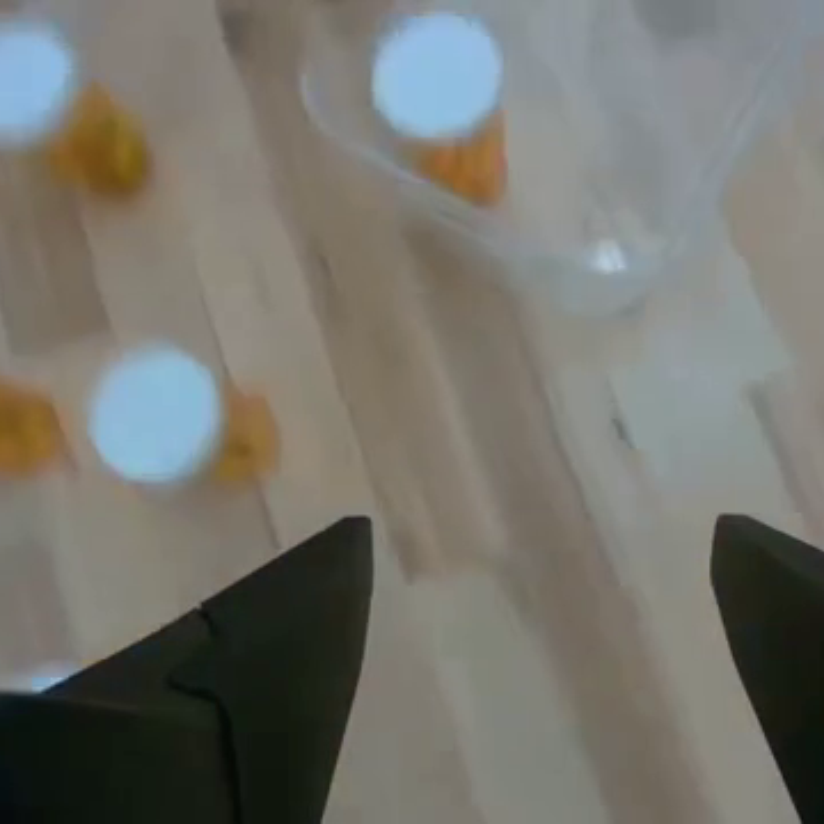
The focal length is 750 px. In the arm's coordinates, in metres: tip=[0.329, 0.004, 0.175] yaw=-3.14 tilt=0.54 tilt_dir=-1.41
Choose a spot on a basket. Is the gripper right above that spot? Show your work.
Basket: pixel (609, 209)
Spot straight below the gripper: (546, 545)
Error right in the picture ≈ 0.028 m
Error up in the picture ≈ 0.140 m
Picture right, in the arm's axes = (cos(yaw), sin(yaw)) = (cos(-3.14), sin(-3.14)) = (-1.000, -0.002)
Picture up, in the arm's axes = (-sin(yaw), cos(yaw)) = (0.002, -1.000)
Move = error right · picture right + error up · picture up = 0.028 · (-1.000, -0.002) + 0.140 · (0.002, -1.000) = (-0.028, -0.140) m
New position = tip + move = (0.329, 0.004) + (-0.028, -0.140) = (0.301, -0.136) m
Length of the move = √((-0.028)² + (-0.140)²) = 0.143 m
Lined up (within 0.02 m)? 0.143 ≥ 0.02, so no
